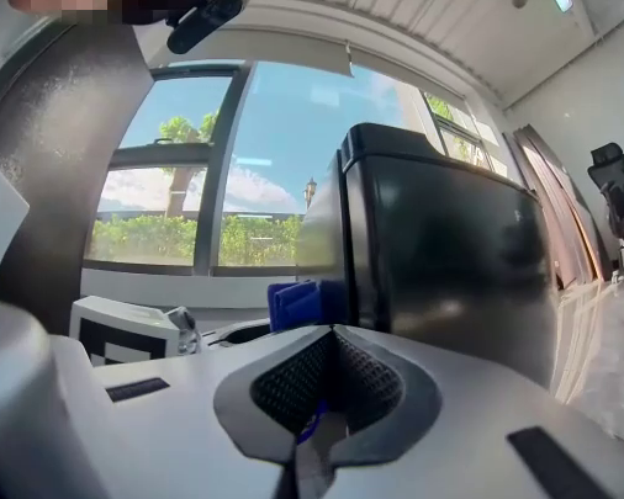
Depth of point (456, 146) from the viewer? As far as I can tell, point (456, 146) is 155.7 cm from the camera.
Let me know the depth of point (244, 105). The distance between the lens and point (244, 105) is 102.4 cm.
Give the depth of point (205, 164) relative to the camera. Point (205, 164) sits 89.8 cm from the camera.
